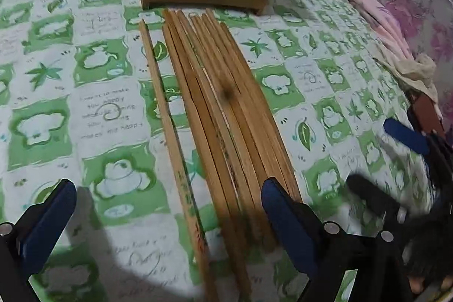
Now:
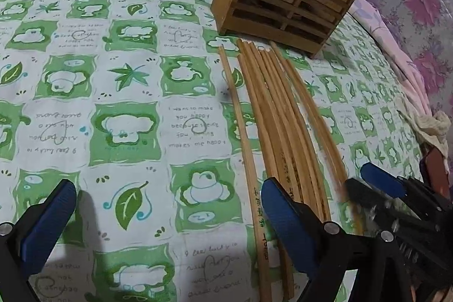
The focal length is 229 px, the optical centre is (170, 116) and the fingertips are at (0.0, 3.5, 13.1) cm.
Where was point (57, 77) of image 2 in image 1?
out of view
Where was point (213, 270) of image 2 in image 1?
[141, 267]
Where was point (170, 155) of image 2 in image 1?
[81, 148]
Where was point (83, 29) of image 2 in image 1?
[6, 38]
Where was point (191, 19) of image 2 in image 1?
[113, 1]
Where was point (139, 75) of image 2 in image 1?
[53, 71]
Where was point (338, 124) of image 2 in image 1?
[296, 81]
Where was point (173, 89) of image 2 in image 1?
[86, 77]
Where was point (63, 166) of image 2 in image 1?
out of view
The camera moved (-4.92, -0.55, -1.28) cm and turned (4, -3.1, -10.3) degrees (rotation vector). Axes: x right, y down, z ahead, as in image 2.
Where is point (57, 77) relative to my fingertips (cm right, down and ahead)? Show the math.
Match in image 1: out of view, so can't triangulate
Estimated depth ≈ 15.5 cm
Right of the camera ≈ -8.5 cm
Down from the camera ≈ -3.0 cm
Offset = (right, down, depth) - fingertips = (-8.5, -3.0, 15.5) - (0.0, 3.5, 13.1) = (-8.5, -6.5, 2.4) cm
Between the fingers? no
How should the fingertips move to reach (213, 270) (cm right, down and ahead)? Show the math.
Match in image 1: (141, 267)
Lens distortion: too large to triangulate
Estimated depth ≈ 10.8 cm
Right of the camera ≈ 2.4 cm
Down from the camera ≈ 8.8 cm
Offset = (right, down, depth) - fingertips = (2.4, 8.8, 10.8) - (0.0, 3.5, 13.1) = (2.4, 5.3, -2.3) cm
Between the fingers? no
